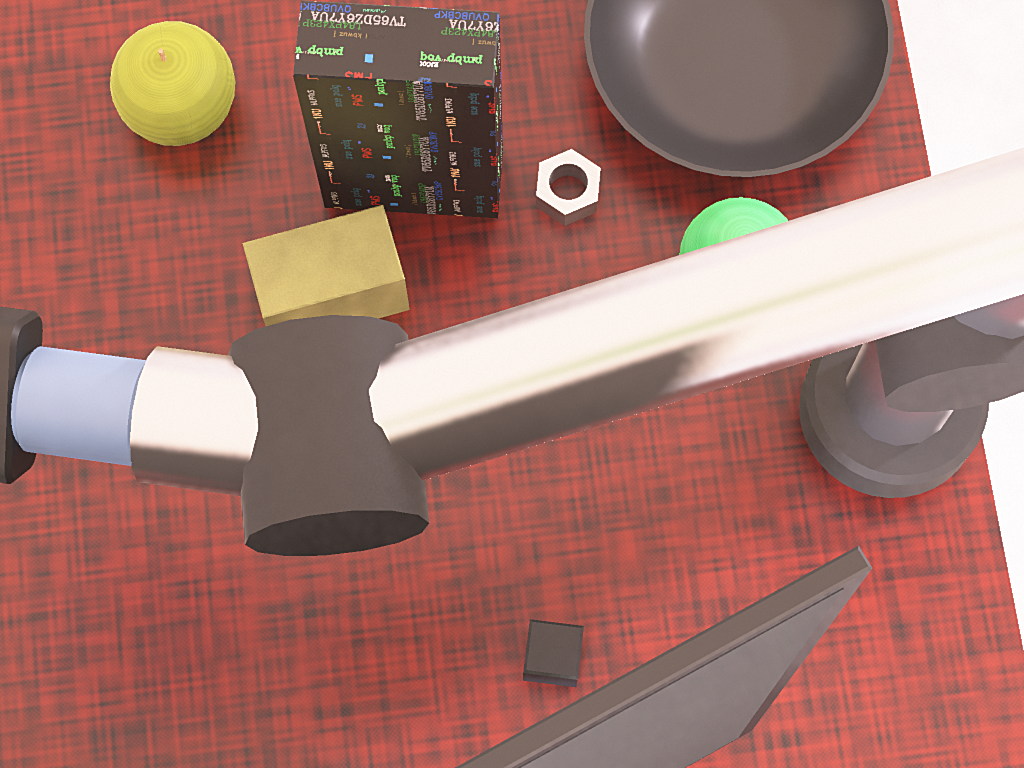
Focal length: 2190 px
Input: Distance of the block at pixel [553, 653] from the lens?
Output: 1065 millimeters.
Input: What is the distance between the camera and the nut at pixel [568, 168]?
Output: 1155 millimeters.
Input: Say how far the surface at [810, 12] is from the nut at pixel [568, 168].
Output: 160 millimeters.
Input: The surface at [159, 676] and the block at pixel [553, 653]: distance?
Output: 198 millimeters.
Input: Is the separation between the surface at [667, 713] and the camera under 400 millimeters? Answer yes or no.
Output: No.
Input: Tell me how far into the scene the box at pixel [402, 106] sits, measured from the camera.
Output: 1026 millimeters.
